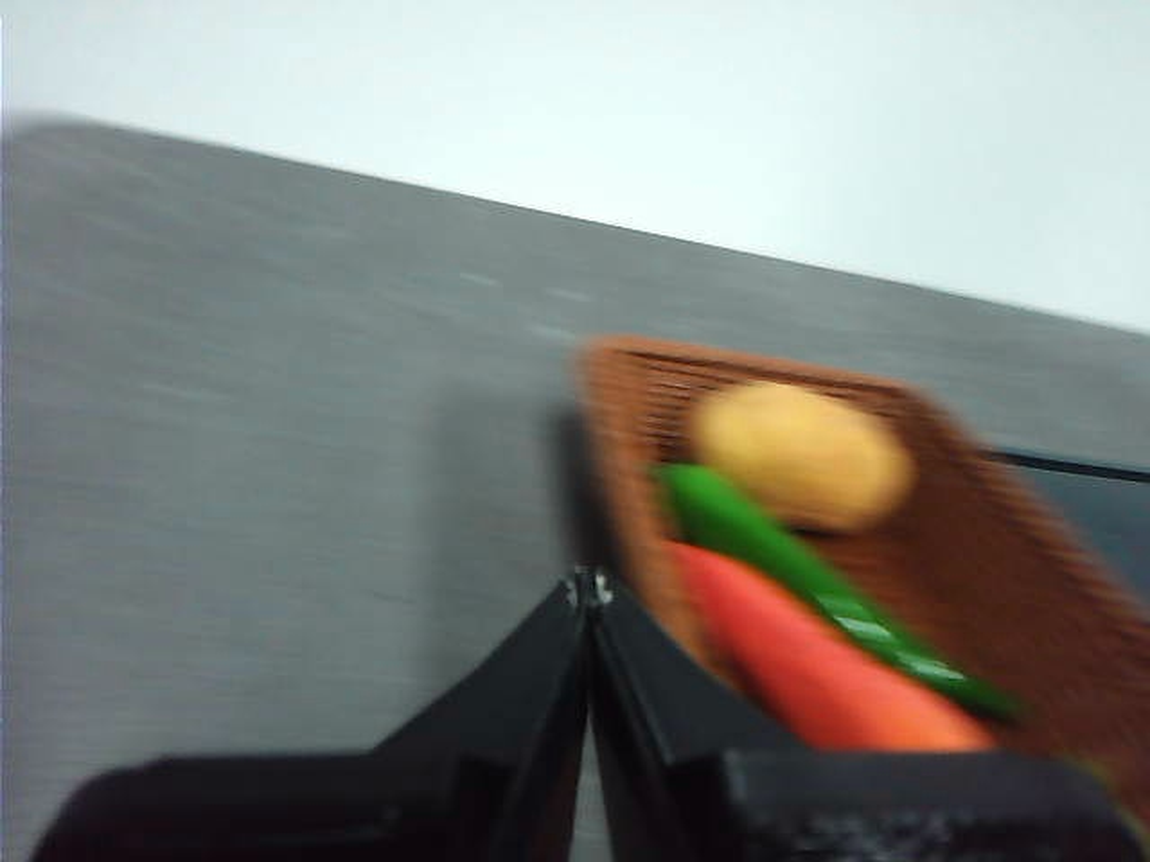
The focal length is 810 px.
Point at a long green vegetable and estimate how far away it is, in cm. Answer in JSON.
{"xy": [791, 566], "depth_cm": 31.1}
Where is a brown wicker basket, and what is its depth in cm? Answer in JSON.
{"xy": [1007, 541], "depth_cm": 34.3}
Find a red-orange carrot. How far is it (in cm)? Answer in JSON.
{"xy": [818, 667], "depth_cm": 26.1}
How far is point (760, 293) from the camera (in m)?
0.70
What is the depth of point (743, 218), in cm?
77.3
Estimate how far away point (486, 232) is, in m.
0.66
